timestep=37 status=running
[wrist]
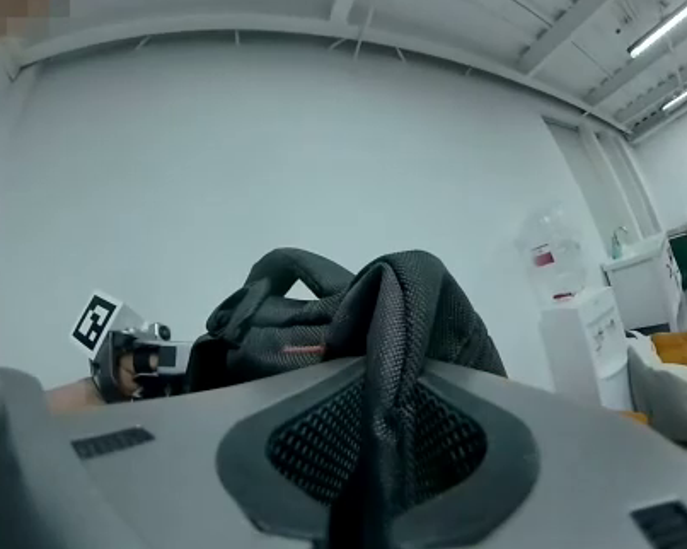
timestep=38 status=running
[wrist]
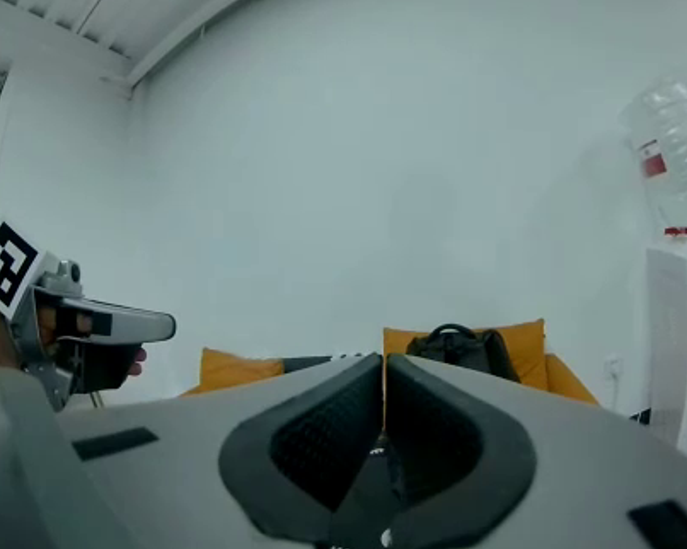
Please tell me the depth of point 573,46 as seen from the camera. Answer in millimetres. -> 515 mm
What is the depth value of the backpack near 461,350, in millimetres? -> 589 mm
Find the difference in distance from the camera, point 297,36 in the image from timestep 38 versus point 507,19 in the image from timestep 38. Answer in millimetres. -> 388 mm
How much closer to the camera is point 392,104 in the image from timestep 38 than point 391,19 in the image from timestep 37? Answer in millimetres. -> 338 mm
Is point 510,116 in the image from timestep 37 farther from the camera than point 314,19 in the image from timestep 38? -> yes
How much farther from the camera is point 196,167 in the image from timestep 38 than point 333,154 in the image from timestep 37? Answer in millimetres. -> 204 mm
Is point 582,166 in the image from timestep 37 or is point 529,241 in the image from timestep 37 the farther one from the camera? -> point 582,166 in the image from timestep 37
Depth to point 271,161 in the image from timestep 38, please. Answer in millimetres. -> 1109 mm
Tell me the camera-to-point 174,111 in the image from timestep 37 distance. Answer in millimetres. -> 972 mm
